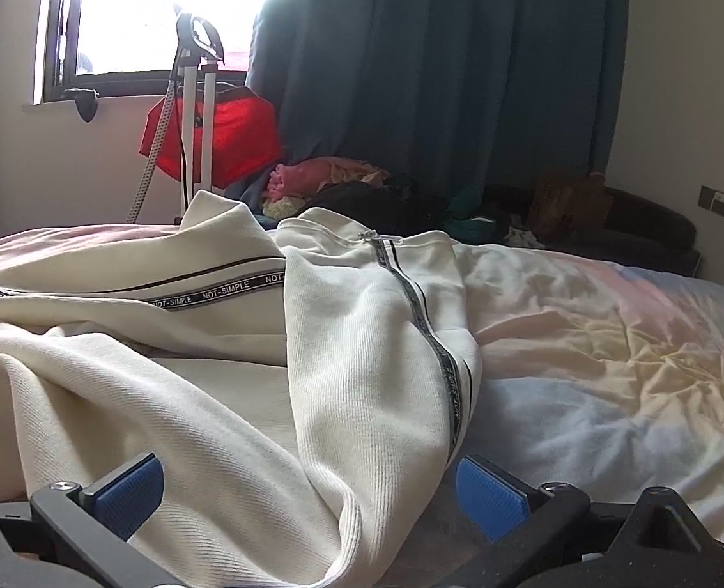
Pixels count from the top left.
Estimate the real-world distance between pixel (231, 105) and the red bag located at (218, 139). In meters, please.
approx. 0.11 m

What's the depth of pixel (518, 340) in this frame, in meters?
approx. 0.48 m

